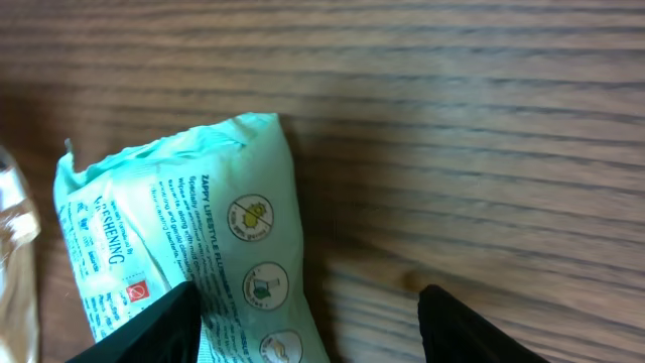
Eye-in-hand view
How far away from the viewer does the spot at <417, 274> sit?
A) 17.5 inches
B) 4.3 inches
C) 10.9 inches
D) 6.8 inches
Answer: B
How far away from the viewer does the spot at <387, 38> sit?
A) 2.3 inches
B) 7.3 inches
C) 4.1 inches
Answer: C
What's the camera depth reading for the spot at <99, 69>?
A) 3.0 inches
B) 1.9 inches
C) 4.8 inches
Answer: C
Guess how far the spot at <344, 52> is from the lens.
A) 4.2 inches
B) 1.6 inches
C) 6.8 inches
D) 2.6 inches
Answer: A
Give an estimate of the distance between the spot at <300, 121> and the spot at <344, 52>.
Answer: 1.0 inches.
How far off is the spot at <341, 113> from whoever took this picture?
A) 2.5 inches
B) 7.2 inches
C) 4.3 inches
D) 12.2 inches
Answer: C
Distance from the spot at <417, 274> to the spot at <341, 113>?
A) 4.5 inches
B) 2.3 inches
Answer: B
How far is the spot at <632, 192> from where the picture was taken?
A) 5.8 inches
B) 3.8 inches
C) 13.5 inches
D) 8.9 inches
Answer: B
